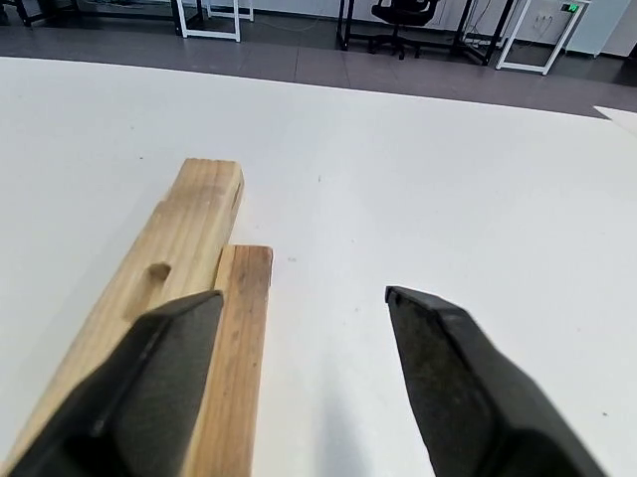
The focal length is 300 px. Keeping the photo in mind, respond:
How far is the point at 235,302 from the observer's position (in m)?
0.148

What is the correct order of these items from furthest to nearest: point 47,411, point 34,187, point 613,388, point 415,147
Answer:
point 415,147, point 34,187, point 613,388, point 47,411

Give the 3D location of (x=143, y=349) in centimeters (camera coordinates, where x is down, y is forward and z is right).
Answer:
(1.8, 6.1, -3.5)

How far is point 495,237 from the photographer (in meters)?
0.222

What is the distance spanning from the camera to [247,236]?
199 mm

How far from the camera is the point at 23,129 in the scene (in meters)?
0.256

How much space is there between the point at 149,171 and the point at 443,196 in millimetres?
235

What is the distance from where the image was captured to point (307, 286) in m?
0.175

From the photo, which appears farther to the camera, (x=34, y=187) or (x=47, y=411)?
(x=34, y=187)

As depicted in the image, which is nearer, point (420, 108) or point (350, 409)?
point (350, 409)

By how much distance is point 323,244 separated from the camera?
19.9 centimetres

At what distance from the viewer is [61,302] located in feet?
0.521

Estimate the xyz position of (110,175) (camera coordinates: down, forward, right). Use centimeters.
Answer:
(-6.3, 22.9, -15.6)

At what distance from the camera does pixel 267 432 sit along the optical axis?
126mm

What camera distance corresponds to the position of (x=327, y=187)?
0.791 ft

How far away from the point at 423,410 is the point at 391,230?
0.507 feet

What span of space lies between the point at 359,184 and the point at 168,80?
0.866ft

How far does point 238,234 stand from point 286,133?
0.458 ft

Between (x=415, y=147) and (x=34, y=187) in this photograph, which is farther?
(x=415, y=147)

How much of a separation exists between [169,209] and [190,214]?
1.3cm

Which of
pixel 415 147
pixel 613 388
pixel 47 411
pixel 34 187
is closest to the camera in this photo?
pixel 47 411

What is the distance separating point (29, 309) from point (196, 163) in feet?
0.414

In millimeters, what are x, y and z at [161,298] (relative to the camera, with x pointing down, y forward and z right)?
(18, 138, -71)
